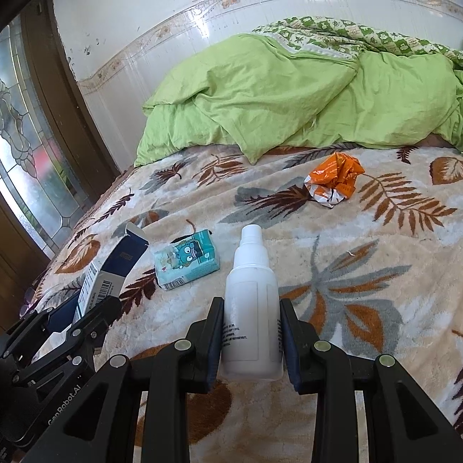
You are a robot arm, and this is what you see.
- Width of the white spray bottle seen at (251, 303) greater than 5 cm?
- no
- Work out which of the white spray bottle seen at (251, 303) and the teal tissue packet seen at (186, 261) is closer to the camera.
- the white spray bottle
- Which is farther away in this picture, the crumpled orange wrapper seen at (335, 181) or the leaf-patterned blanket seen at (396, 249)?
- the crumpled orange wrapper
